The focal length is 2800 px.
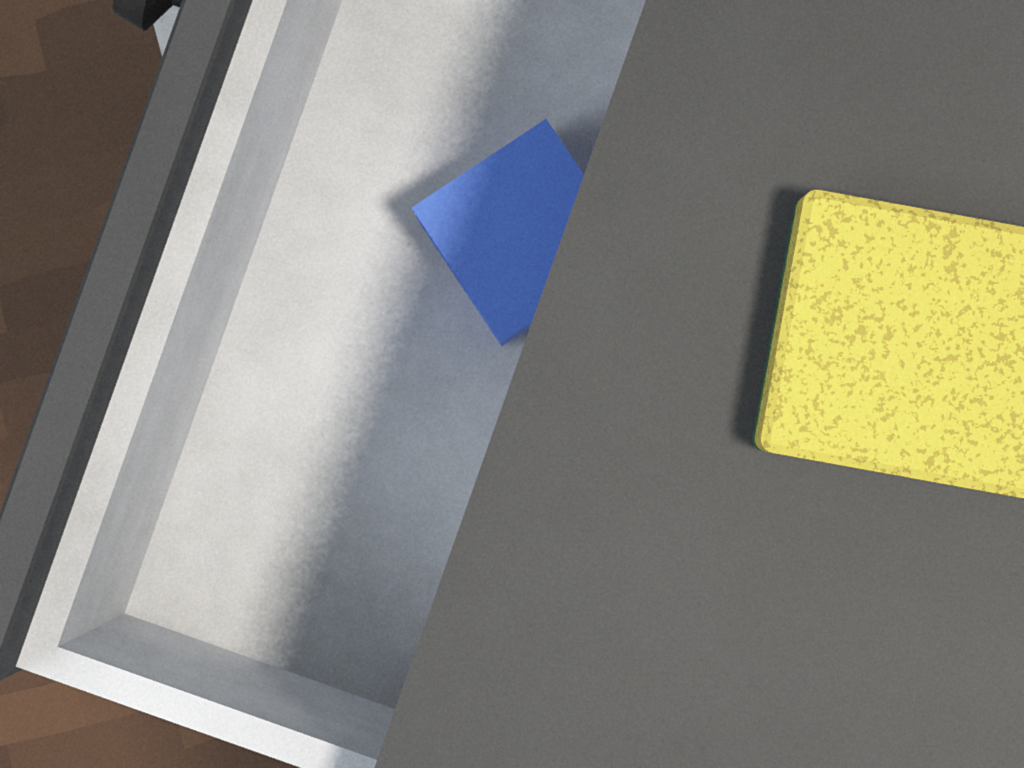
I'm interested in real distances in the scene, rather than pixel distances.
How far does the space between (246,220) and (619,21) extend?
12.8cm

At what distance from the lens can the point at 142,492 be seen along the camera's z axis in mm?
755

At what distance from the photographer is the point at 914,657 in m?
0.650

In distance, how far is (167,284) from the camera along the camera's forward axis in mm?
694

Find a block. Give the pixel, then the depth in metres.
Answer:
(505, 226), 0.771 metres

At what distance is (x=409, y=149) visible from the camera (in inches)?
32.12

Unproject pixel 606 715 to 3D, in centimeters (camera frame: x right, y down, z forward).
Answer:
(2.2, 7.7, 64.9)

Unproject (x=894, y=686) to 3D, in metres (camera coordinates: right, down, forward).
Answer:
(0.089, 0.070, 0.650)

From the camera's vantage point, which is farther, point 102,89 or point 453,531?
point 102,89

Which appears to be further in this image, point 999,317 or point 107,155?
point 107,155

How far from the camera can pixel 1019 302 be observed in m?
0.625

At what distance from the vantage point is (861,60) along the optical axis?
2.138 ft

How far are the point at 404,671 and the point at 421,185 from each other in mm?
141

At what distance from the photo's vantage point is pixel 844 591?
0.650 m

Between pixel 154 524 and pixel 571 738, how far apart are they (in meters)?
0.203

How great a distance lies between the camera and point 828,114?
651 mm

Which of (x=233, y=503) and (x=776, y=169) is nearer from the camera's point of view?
(x=776, y=169)

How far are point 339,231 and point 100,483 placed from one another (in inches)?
5.88
